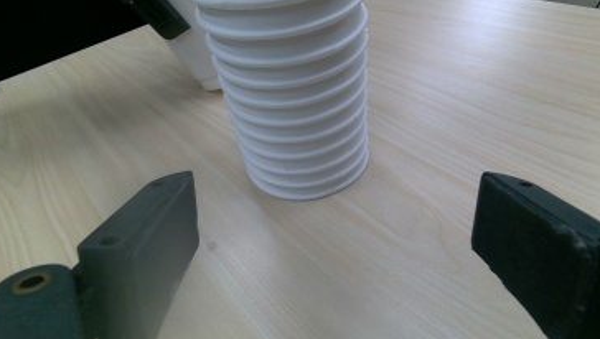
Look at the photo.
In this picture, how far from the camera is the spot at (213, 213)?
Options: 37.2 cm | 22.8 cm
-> 22.8 cm
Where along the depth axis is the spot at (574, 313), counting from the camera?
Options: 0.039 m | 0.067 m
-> 0.067 m
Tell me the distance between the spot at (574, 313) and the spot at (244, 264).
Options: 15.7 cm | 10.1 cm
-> 15.7 cm
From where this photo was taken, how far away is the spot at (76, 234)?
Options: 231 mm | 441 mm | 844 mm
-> 231 mm
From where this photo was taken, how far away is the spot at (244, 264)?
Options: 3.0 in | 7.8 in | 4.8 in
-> 7.8 in
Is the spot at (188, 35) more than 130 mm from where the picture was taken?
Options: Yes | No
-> Yes
